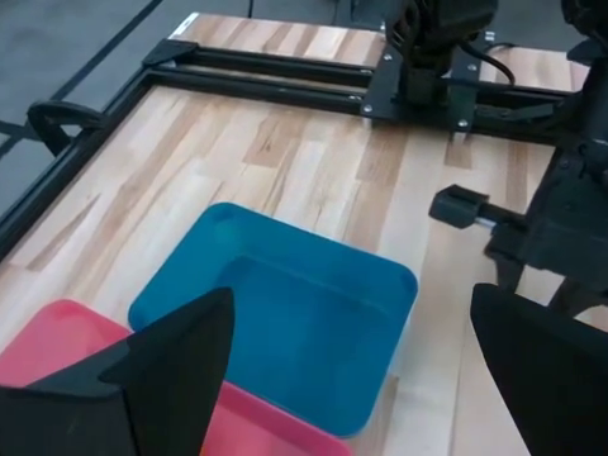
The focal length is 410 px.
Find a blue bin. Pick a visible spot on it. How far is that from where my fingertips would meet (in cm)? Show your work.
Where the fingertips would meet: pixel (351, 304), depth ≈ 11.0 cm
Blue bin: pixel (324, 295), depth ≈ 36.8 cm
Ahead = object depth − fingertip depth = 36.8 − 11.0 = 25.8 cm
Right of the fingertips ≈ 0.1 cm
Down from the fingertips ≈ 3.8 cm
Total distance = √(ahead² + right² + down²) = √(25.8² + 0.1² + 3.8²) = 26.1 cm
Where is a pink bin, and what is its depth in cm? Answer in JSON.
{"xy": [253, 430], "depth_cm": 30.8}
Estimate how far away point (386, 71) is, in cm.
51.0
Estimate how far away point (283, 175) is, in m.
0.455
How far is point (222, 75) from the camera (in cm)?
55.5
